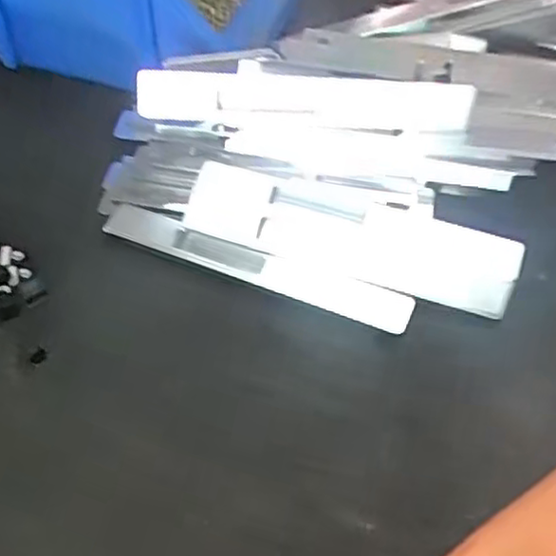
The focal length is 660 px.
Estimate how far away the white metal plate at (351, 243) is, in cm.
43.2
